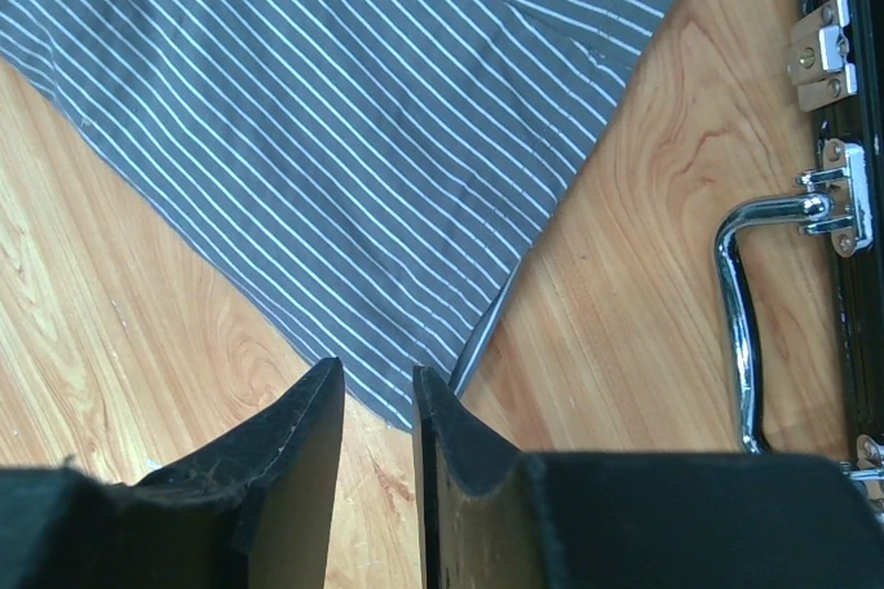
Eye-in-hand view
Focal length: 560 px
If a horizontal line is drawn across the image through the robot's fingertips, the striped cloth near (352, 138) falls above it.
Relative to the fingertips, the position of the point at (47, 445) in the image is lower.
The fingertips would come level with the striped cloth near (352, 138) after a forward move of 0.11 meters.
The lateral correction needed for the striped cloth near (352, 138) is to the left.
